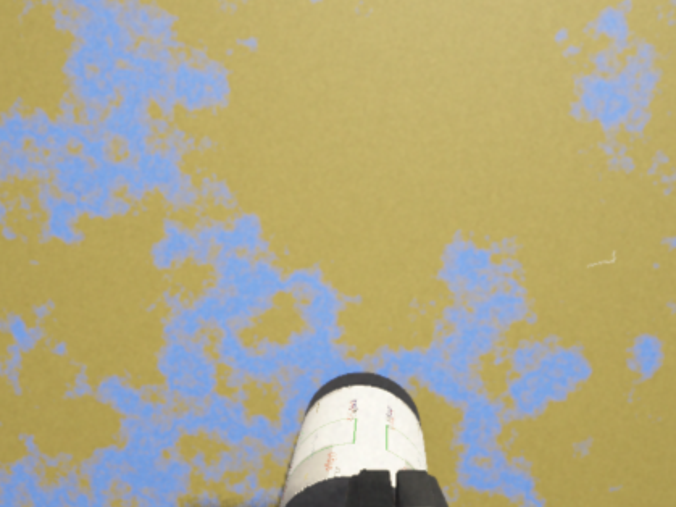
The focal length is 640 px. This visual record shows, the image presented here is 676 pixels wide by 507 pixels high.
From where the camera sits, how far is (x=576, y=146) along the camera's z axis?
23.9 centimetres

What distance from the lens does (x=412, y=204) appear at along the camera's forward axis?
0.247m

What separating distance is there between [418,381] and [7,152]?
0.188 metres

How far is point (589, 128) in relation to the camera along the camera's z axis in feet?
0.778

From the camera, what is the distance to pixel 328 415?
0.227 m

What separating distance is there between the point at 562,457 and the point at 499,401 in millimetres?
36

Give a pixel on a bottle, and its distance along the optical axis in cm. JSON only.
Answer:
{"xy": [313, 499], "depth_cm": 17.4}

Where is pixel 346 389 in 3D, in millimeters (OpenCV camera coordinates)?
(3, 52, 244)

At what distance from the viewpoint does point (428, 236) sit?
0.816 ft

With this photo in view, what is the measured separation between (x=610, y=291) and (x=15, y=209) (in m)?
0.237

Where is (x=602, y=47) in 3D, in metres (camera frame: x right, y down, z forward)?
(0.094, -0.073, 0.232)

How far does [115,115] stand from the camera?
24.8cm

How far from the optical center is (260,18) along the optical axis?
0.779 feet

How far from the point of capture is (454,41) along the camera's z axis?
0.235m

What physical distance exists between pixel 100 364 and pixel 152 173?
84mm
